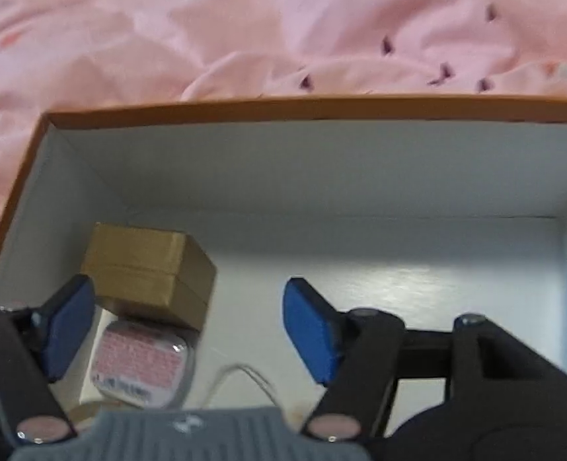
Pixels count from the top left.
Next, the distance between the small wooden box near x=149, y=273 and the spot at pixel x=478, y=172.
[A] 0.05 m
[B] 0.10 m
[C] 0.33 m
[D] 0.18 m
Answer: [D]
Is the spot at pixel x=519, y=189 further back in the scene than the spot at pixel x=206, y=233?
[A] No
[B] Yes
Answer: [A]
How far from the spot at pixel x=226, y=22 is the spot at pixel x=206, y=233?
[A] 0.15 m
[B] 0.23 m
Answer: [B]
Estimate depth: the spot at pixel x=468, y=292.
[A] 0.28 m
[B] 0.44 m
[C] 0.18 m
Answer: [A]
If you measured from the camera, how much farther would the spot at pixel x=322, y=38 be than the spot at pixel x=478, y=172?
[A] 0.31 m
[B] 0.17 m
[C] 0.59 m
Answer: [B]
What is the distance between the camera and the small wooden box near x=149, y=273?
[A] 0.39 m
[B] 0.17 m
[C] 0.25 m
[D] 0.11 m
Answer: [C]
